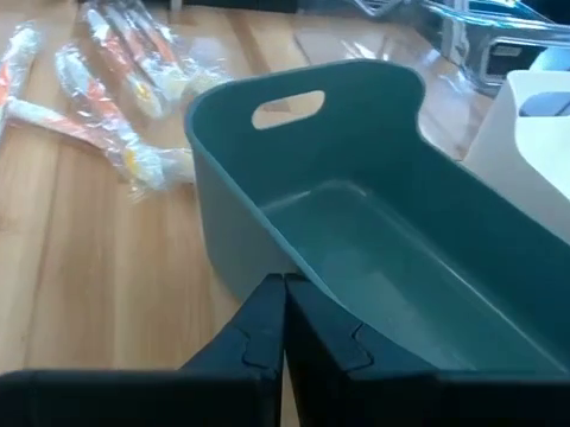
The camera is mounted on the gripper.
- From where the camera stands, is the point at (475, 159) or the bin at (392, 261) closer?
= bin at (392, 261)
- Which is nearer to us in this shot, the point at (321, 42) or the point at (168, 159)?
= point at (168, 159)
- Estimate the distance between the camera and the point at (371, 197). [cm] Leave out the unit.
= 24.2
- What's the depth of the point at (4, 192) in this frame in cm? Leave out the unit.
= 19.6
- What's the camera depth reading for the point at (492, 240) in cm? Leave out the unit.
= 20.1
